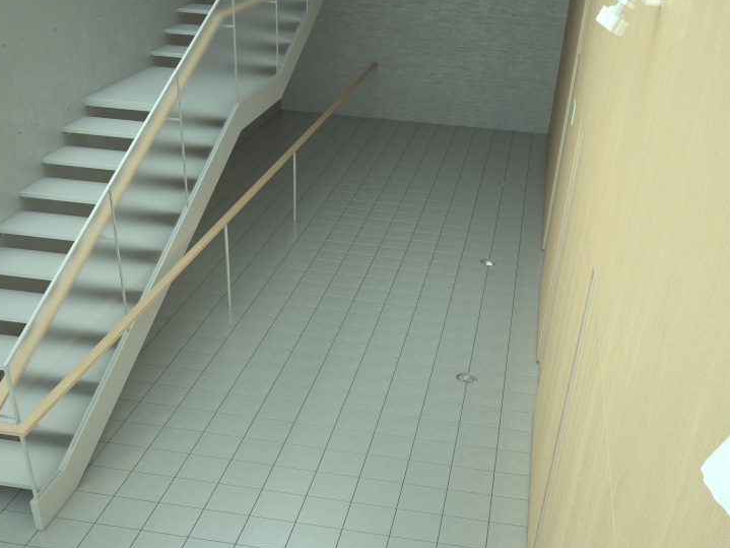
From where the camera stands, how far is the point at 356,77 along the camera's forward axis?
54.4 ft

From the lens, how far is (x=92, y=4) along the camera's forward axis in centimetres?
960

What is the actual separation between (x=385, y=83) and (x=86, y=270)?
11.1 m

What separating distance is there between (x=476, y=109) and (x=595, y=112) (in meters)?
10.6

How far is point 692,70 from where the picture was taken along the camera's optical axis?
2618mm

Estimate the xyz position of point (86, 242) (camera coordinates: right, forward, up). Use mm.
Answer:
(-1838, 6061, 187)

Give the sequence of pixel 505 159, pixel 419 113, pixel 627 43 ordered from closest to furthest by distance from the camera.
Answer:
pixel 627 43, pixel 505 159, pixel 419 113

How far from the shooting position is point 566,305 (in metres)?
5.67

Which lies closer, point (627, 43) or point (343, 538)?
point (627, 43)

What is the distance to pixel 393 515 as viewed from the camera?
574 centimetres

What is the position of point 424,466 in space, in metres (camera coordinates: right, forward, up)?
(0.45, 6.35, -1.38)

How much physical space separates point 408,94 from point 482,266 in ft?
22.6

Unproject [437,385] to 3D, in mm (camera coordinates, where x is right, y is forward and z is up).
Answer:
(624, 7558, -932)

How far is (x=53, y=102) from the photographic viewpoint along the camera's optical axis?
8.81m

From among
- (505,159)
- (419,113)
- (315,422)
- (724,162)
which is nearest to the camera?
(724,162)

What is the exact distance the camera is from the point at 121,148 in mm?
10299

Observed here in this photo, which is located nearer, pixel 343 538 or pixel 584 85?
pixel 343 538

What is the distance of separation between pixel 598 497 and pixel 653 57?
1654 mm

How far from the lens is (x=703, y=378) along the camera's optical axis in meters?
1.75

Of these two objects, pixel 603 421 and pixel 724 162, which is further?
pixel 603 421

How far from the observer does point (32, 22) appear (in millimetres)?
8461

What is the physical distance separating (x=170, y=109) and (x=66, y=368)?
2.51 m

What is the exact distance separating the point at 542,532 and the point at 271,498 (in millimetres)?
1973
